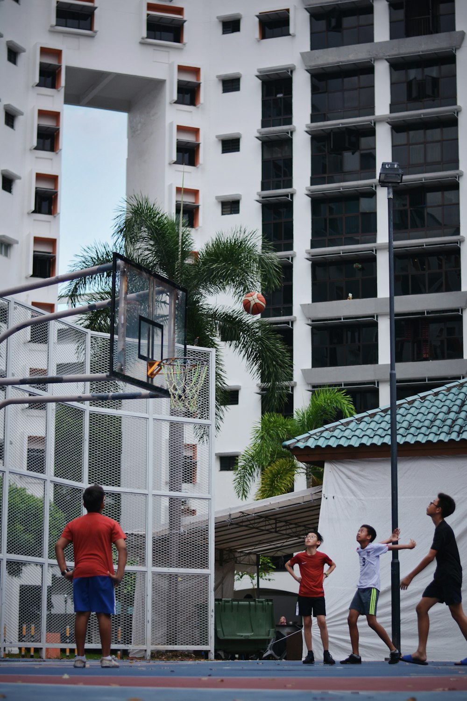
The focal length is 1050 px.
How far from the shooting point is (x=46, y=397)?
12.5 m

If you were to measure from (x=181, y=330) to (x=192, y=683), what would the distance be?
7.58 meters

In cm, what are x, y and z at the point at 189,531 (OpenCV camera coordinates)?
(-80, 325, 1888)

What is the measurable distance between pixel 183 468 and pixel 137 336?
653 cm

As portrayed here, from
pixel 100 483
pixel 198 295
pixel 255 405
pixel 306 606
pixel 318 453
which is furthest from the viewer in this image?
pixel 255 405

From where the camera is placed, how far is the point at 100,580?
406 inches

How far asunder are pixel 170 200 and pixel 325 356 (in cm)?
1267

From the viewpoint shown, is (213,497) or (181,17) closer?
(213,497)

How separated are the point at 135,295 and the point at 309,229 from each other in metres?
45.7

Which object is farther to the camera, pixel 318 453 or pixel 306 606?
pixel 318 453

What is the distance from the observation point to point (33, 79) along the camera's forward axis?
57.4 m

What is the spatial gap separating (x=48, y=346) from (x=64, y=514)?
8.85 ft

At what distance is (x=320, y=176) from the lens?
5862 cm

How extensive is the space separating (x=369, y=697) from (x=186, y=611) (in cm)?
1314

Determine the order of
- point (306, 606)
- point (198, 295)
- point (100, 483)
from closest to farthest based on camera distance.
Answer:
point (306, 606)
point (100, 483)
point (198, 295)

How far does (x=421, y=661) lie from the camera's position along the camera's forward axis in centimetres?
1198

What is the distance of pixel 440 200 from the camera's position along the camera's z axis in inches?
2227

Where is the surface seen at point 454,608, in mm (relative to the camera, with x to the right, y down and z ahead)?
(2480, 2893, 11742)

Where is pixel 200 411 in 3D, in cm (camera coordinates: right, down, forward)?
(-62, 115, 1972)

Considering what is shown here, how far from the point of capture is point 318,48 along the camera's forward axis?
60.6 m

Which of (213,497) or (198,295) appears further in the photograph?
(198,295)

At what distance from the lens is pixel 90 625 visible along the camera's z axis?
56.2ft

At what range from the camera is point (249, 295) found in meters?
23.3
